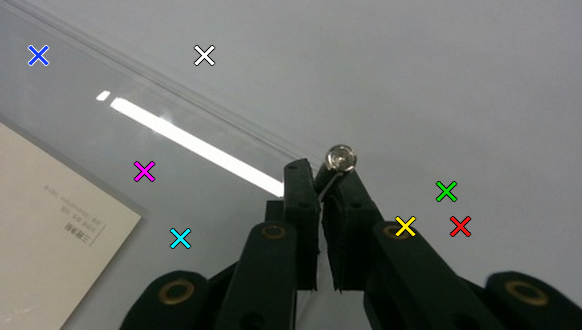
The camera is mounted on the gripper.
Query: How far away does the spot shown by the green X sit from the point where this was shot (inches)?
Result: 4.9 inches
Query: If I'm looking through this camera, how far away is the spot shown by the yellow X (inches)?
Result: 2.9 inches
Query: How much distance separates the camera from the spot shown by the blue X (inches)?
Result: 5.5 inches
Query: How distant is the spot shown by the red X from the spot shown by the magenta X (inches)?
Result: 5.2 inches
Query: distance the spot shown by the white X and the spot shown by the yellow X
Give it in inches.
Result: 4.6 inches
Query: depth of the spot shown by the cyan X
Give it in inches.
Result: 4.6 inches
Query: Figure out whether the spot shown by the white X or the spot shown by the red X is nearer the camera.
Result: The spot shown by the red X
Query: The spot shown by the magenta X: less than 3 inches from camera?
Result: No
